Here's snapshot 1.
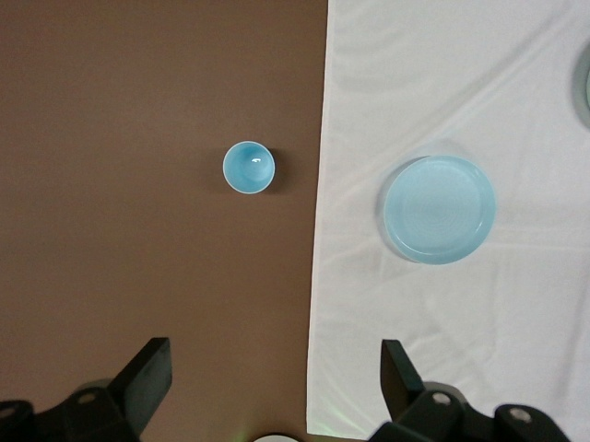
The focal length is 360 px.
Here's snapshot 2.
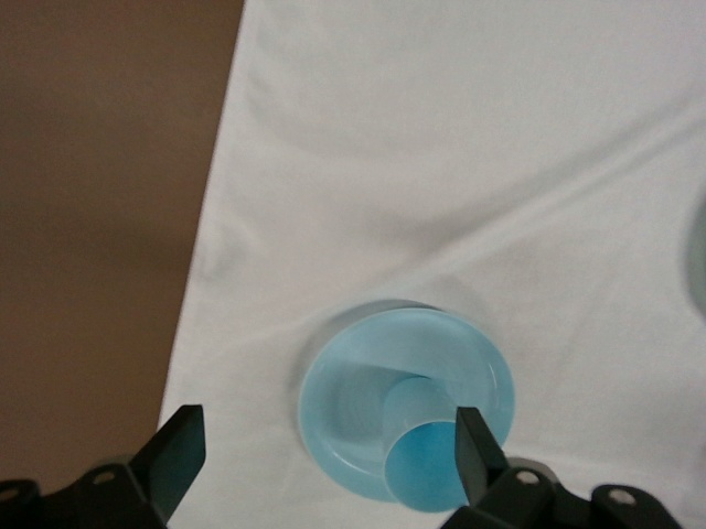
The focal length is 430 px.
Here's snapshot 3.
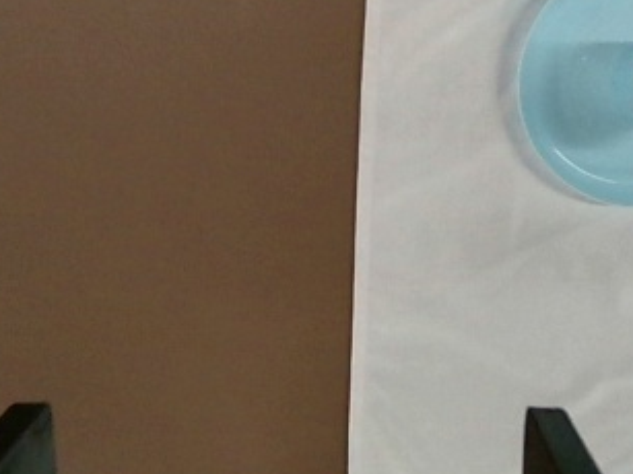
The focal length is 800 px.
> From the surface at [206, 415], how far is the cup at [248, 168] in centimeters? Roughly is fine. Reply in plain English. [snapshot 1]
Somewhere around 49 cm.
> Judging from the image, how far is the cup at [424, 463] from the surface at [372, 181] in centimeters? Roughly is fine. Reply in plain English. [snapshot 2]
Roughly 23 cm.
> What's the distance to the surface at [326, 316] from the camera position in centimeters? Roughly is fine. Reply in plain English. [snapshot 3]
Depth: 64 cm.
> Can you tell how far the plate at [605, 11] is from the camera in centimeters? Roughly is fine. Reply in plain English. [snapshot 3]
The camera is 56 cm from the plate at [605, 11].
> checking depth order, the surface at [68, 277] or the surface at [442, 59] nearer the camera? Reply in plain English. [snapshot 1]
Should be the surface at [442, 59].
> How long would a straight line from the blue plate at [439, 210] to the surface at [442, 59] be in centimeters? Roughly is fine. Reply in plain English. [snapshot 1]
It comes to 24 cm.
